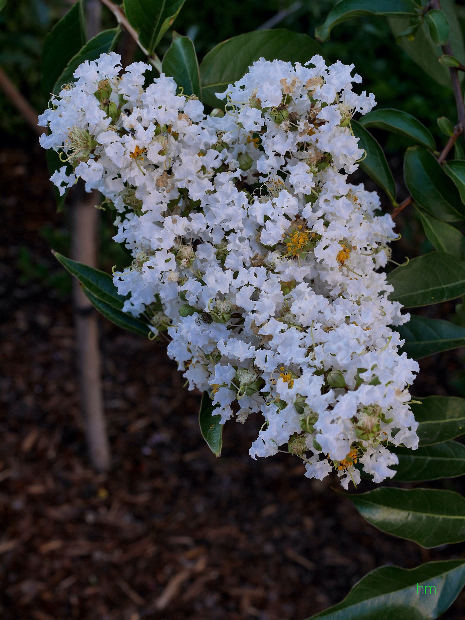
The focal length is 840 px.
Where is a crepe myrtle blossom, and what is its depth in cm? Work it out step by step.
Location: (253, 248)
Edge pixels: (117, 56), (392, 474)
Size in pixels = √((392 − 117)² + (474 − 56)²) = 500 px
True size ≈ 22.2 cm
Depth = focal length × true size ÷ size in pixels = 840 × 22.2 ÷ 500 = 37.3 cm
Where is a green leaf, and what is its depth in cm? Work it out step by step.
Location: (247, 54)
Edge pixels: (200, 77), (306, 35)
Size in pixels = √((306 − 200)² + (77 − 35)²) = 114 px
True size ≈ 6.0 cm
Depth = focal length × true size ÷ size in pixels = 840 × 6.0 ÷ 114 = 44.2 cm
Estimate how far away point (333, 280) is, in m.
0.368
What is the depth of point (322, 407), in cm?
33.7
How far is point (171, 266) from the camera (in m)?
0.374
